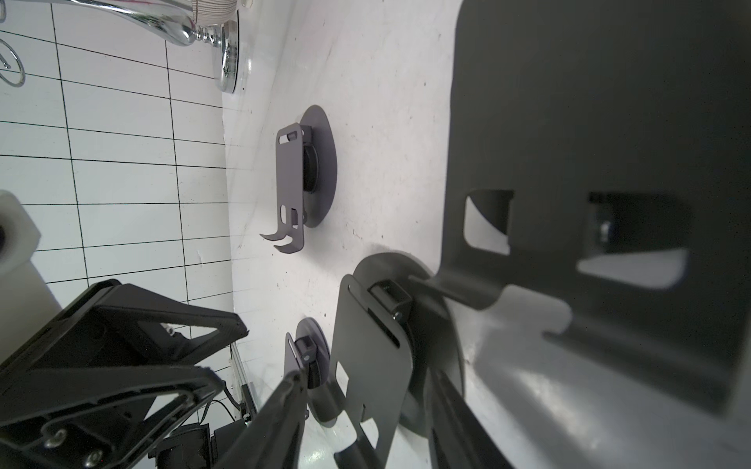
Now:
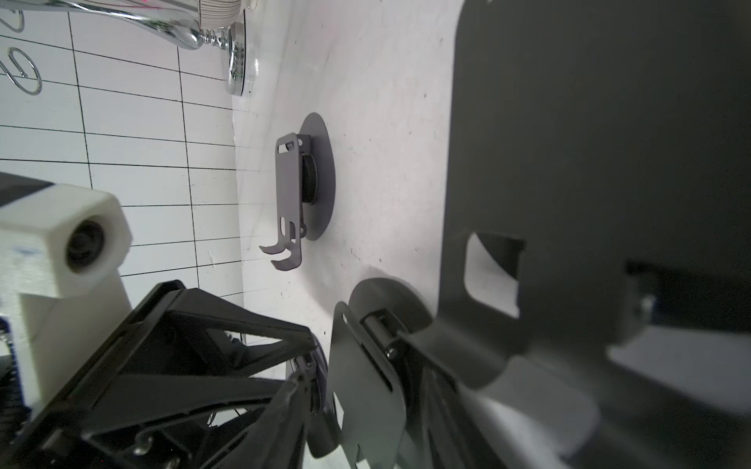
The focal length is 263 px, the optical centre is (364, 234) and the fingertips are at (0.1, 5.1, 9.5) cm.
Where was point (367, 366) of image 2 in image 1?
[373, 328]
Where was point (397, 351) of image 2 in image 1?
[402, 315]
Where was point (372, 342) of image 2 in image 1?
[379, 305]
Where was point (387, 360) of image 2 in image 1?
[394, 321]
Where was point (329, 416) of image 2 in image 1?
[333, 385]
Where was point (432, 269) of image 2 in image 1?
[433, 237]
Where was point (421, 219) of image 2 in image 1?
[421, 193]
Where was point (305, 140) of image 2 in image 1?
[307, 131]
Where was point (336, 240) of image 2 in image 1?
[337, 224]
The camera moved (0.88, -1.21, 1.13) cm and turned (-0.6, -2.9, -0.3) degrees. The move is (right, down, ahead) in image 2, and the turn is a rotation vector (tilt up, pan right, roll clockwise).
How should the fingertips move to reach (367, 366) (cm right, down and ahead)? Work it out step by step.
In image 1: (373, 328)
Lens distortion: small
With the camera's turn undone = (373, 328) rotated by (0.6, 2.9, 0.3) degrees = (386, 325)
Disparity in y = 325 − 366 = -41 px
Pixels from centre = 325 − 234 = 91 px
Depth = (focal length × move down − pixels from centre × move ahead) ÷ disparity = (263 × (-1.21) − 91 × 1.13) ÷ (-41) = (-318.23 − 102.83) ÷ (-41) = -421.06 ÷ (-41) = 10.3 cm
Right of the camera ≈ 0.1 cm
Down from the camera ≈ 4.8 cm
Offset = (right, down, depth) − fingertips = (0.1, 4.8, 10.3) − (0.1, 5.1, 9.5) = (0.0, -0.3, 0.8) cm
Between the fingers? maybe
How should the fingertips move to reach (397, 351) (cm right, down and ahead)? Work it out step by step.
In image 1: (402, 315)
Lens distortion: small
With the camera's turn undone = (402, 315) rotated by (0.6, 2.9, 0.3) degrees = (415, 313)
Disparity in y = 313 − 351 = -38 px
Pixels from centre = 313 − 234 = 79 px
Depth = (focal length × move down − pixels from centre × move ahead) ÷ disparity = (263 × (-1.21) − 79 × 1.13) ÷ (-38) = (-318.23 − 89.27) ÷ (-38) = -407.5 ÷ (-38) = 10.7 cm
Right of the camera ≈ 1.4 cm
Down from the camera ≈ 4.5 cm
Offset = (right, down, depth) − fingertips = (1.4, 4.5, 10.7) − (0.1, 5.1, 9.5) = (1.3, -0.6, 1.2) cm
Between the fingers? maybe
